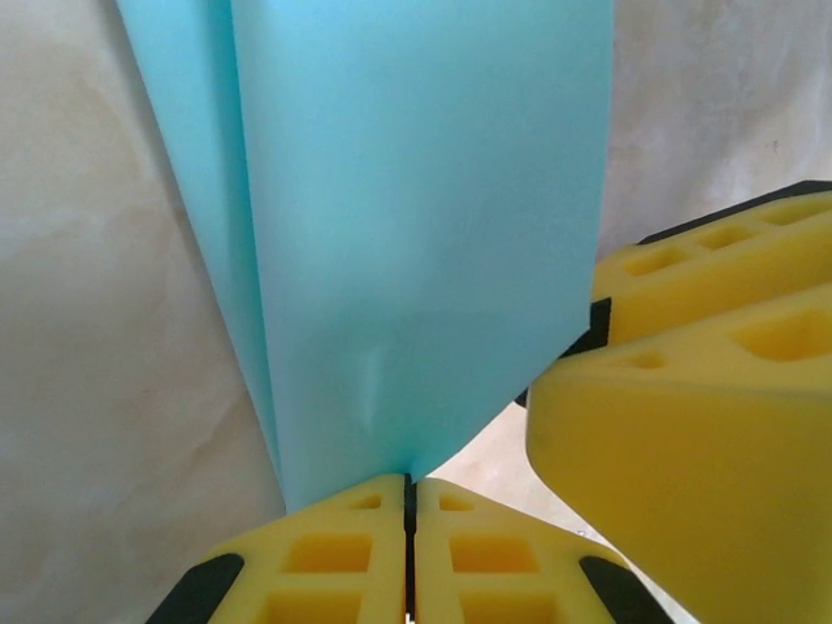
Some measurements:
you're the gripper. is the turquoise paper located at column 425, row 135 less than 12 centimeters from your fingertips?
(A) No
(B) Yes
B
